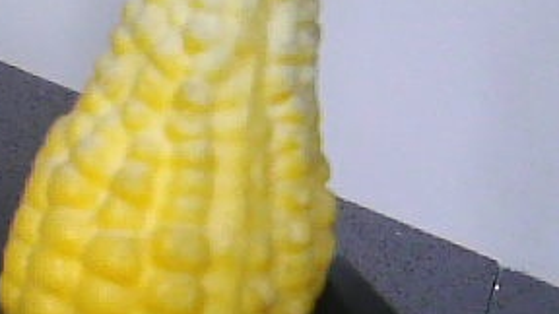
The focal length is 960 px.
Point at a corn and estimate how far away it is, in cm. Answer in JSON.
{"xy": [171, 243], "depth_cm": 9.1}
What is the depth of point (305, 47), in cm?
10.1
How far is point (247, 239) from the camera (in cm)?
9.4
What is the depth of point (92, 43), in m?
0.711
